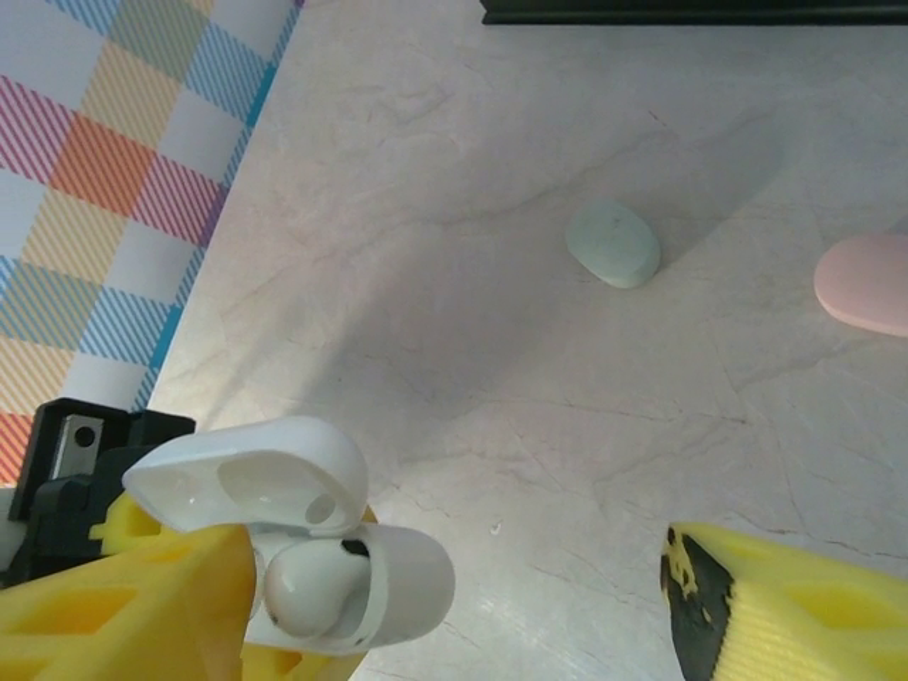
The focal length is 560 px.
**Question:** How far do the fingertips need to slide left or right to match up with the pink case at column 866, row 285? Use mm. No need to be exact.
**Answer:** Right by 183 mm.

**Question:** Lateral offset direction of the mint green case at column 612, row 246 relative to the TCP: left or right?
**Answer:** Right.

**Question:** What is the forward (approach-axis) distance from the jaw tips to the pink case at column 866, row 285? Use mm. No need to be exact.
**Answer:** About 163 mm.

**Question:** How far ahead along the tool axis is the mint green case at column 612, row 246 from the TCP? Use mm. No need to be exact.
**Answer:** About 247 mm.

